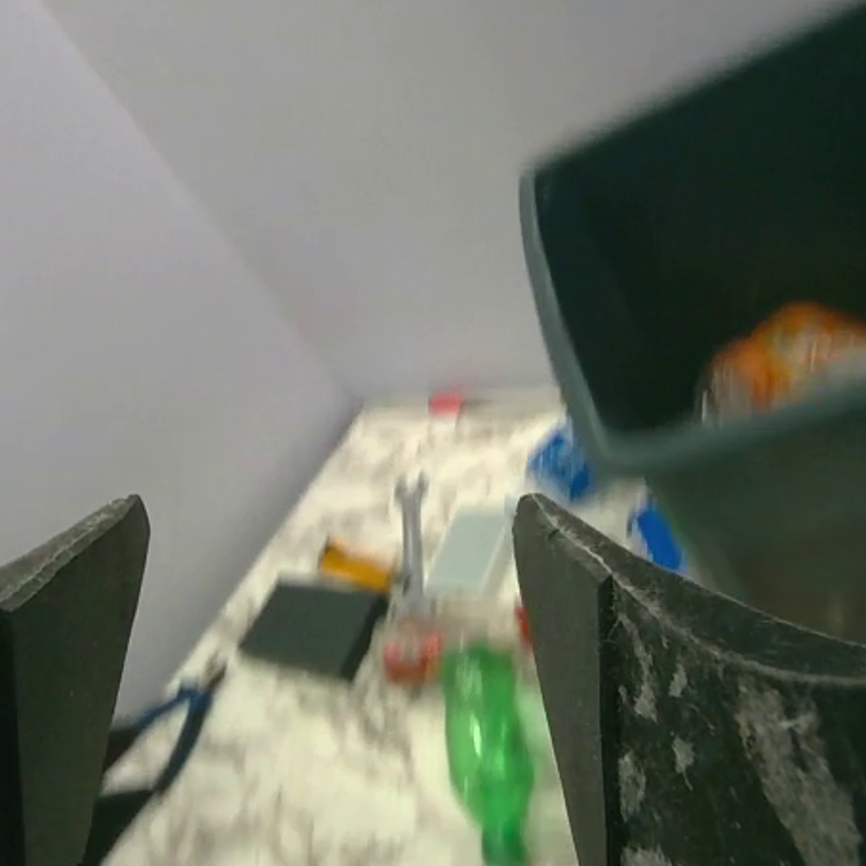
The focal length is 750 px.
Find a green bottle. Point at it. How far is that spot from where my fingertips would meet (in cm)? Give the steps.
Where the fingertips would meet: at (328, 512), depth ≈ 14.9 cm
Green bottle: at (486, 741), depth ≈ 53.7 cm
Ahead = object depth - fingertip depth = 53.7 - 14.9 = 38.8 cm
Right of the fingertips ≈ 9.9 cm
Down from the fingertips ≈ 21.7 cm
Total distance = sqrt(ahead^2 + right^2 + down^2) = sqrt(38.8^2 + 9.9^2 + 21.7^2) = 45.5 cm
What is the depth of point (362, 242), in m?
0.88
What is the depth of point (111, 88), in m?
0.91
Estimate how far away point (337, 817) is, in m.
0.62
